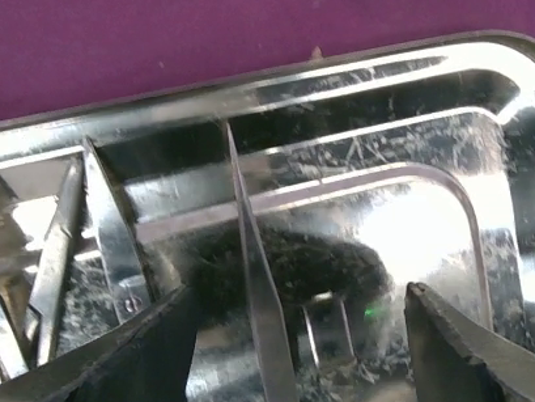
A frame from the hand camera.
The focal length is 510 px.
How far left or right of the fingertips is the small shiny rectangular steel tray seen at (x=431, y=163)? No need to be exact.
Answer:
right 0.04 metres
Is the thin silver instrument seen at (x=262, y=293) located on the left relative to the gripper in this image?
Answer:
yes
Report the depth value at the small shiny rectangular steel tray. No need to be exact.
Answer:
0.16 metres
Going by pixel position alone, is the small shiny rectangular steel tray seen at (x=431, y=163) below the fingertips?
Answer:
no
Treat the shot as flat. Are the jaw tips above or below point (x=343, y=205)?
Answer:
below
